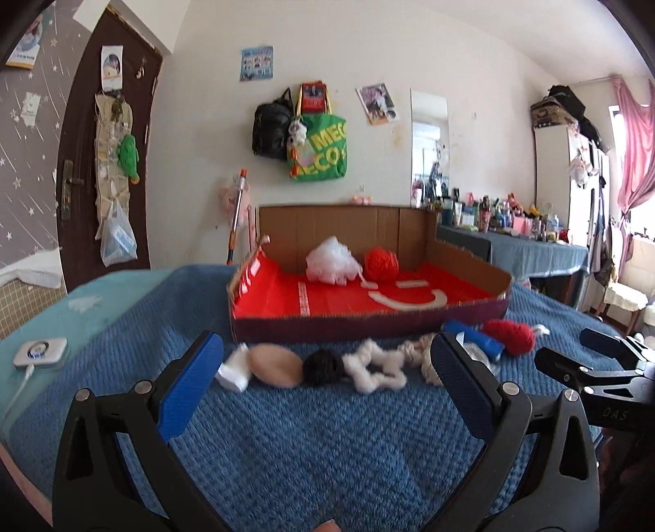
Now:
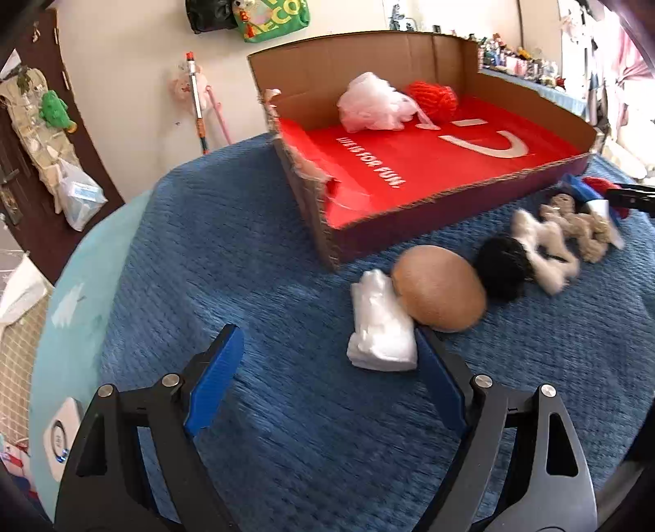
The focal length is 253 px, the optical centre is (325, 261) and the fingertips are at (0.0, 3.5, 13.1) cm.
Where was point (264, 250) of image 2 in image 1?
[212, 327]
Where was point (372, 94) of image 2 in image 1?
[325, 256]
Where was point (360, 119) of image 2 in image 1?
[315, 273]
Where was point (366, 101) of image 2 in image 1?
[321, 260]
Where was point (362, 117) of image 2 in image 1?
[316, 271]
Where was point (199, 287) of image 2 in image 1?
[173, 329]
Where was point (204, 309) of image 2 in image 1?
[170, 339]
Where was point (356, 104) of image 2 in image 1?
[315, 261]
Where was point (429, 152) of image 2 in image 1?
[347, 302]
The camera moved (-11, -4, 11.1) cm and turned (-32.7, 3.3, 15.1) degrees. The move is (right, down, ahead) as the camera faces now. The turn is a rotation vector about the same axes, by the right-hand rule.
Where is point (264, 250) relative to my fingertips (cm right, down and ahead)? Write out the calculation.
In image 1: (212, 327)
Lens distortion: too large to triangulate
Depth ≈ 17.7 cm
Right of the camera = (x − centre x) × depth ÷ focal length = (264 − 325) × 17.7 ÷ 253 = -4.3 cm
Down from the camera = (y − centre y) × depth ÷ focal length = (250 − 261) × 17.7 ÷ 253 = -0.8 cm
Offset = (right, down, depth) − fingertips = (-4.3, -0.8, 17.7) − (0.0, 3.5, 13.1) = (-4.3, -4.3, 4.6) cm
If I closed now, would that point be between the fingertips? no
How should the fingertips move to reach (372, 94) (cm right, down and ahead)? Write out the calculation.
In image 1: (325, 256)
Lens distortion: too large to triangulate
Depth ≈ 24.6 cm
Right of the camera ≈ 5.6 cm
Down from the camera ≈ -19.6 cm
Offset = (right, down, depth) − fingertips = (5.6, -19.6, 24.6) − (0.0, 3.5, 13.1) = (5.6, -23.1, 11.5) cm
If I closed now, would that point be between the fingertips? no
